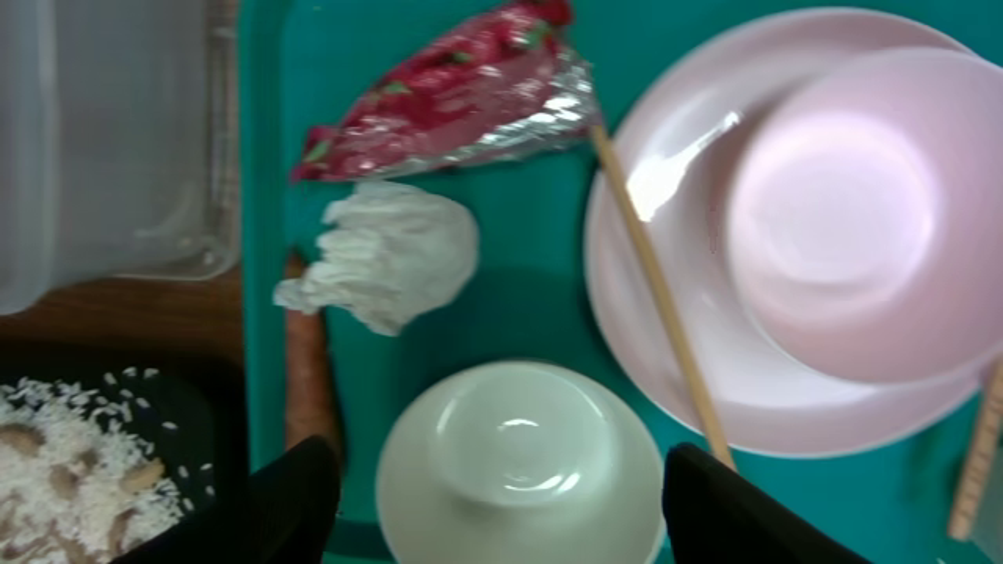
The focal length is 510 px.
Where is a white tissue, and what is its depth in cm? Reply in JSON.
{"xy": [395, 267], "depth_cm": 21.0}
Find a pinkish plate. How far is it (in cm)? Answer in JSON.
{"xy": [800, 414], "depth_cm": 23.2}
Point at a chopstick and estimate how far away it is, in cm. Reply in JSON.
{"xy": [597, 132], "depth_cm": 20.4}
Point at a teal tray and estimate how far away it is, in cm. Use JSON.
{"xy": [322, 46], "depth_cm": 23.4}
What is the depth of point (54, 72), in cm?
14.8
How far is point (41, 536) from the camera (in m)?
0.27
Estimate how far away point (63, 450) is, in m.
0.27
